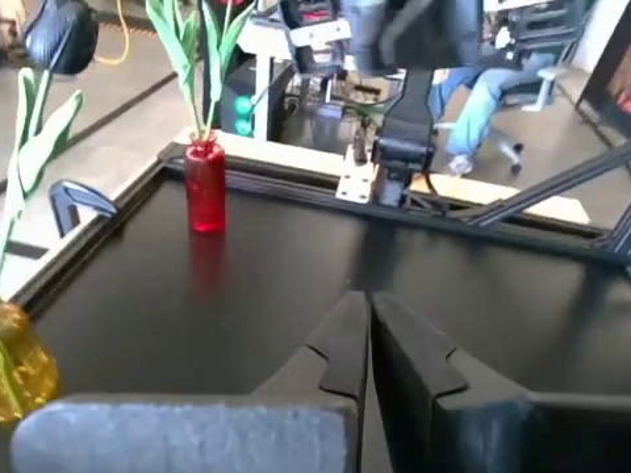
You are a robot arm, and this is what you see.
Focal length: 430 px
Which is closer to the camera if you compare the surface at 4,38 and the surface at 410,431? the surface at 410,431
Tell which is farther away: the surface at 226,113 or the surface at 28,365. the surface at 226,113
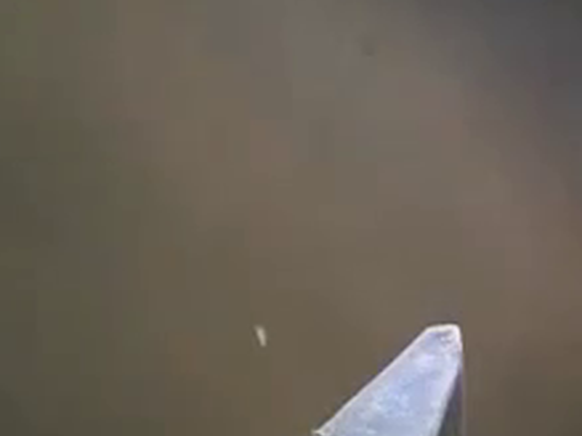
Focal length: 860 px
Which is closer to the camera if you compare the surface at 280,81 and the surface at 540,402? the surface at 540,402
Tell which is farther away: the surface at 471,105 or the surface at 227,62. the surface at 227,62
